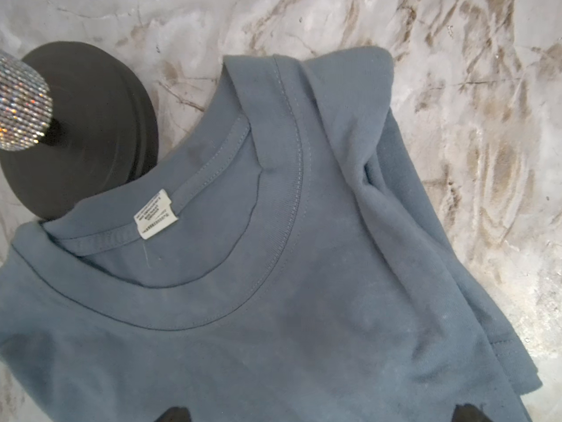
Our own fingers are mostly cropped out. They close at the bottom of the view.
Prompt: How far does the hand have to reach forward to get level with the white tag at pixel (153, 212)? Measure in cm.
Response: 10.2 cm.

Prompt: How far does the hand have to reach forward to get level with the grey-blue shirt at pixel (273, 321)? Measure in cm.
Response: 7.4 cm.

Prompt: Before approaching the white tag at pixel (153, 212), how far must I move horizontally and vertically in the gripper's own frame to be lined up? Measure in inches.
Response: Shift 4.0 in left and 1.1 in up.

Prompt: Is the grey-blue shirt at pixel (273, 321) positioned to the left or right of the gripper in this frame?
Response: I'd say left.

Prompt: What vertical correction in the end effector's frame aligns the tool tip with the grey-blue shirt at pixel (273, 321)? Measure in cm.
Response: Move 2.3 cm down.

